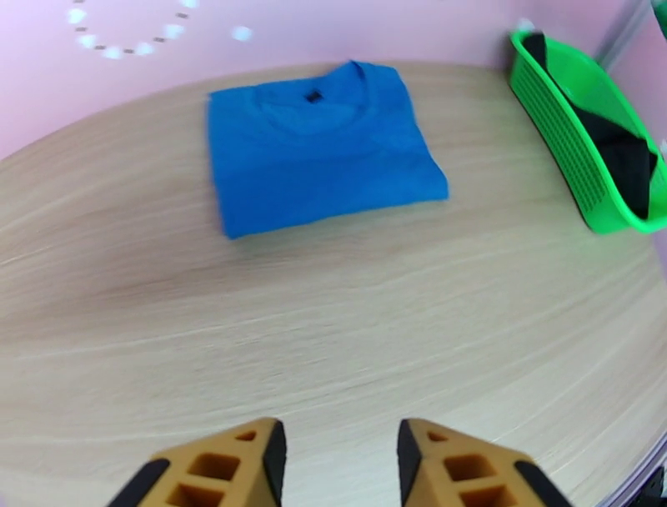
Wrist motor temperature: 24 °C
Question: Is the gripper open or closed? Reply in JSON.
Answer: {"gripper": "open"}

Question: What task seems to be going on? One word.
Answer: Folding

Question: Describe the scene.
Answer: A neatly folded blue T-shirt lies on a light wood-grain surface in front of a pink wall. To the right is a bright green plastic basket with black fabric in it. Two yellow and black gripper fingers show at the bottom edge.

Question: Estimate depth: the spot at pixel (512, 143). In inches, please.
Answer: 17.0

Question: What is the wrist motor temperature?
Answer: 24 °C

